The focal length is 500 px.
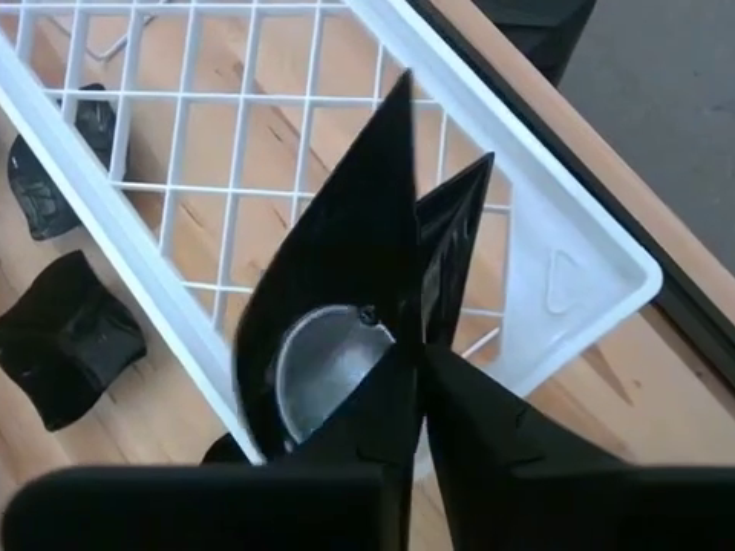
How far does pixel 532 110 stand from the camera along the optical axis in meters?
0.30

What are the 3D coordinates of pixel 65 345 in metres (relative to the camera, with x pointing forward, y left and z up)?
(0.350, 0.213, -0.049)

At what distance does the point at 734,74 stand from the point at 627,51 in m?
0.21

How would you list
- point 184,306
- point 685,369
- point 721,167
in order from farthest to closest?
point 721,167
point 685,369
point 184,306

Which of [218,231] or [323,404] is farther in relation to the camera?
[218,231]

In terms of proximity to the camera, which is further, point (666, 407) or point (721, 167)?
point (721, 167)

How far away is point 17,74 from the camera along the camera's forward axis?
0.20 metres

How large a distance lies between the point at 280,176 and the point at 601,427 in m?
0.25

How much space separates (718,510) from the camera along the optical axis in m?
0.04

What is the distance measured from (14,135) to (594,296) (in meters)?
0.41

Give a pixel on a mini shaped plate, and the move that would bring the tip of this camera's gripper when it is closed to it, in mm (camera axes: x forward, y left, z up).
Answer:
[340,306], offset (16, 18, 11)

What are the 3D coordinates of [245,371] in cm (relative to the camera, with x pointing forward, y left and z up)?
(13.2, 3.2, -2.5)

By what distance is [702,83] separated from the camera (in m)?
1.01

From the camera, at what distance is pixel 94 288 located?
1.079 feet

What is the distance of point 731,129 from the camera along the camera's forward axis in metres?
0.99

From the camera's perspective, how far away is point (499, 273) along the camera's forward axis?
0.989 feet

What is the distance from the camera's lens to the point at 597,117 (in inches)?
40.56

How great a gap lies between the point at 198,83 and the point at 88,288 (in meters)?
0.16
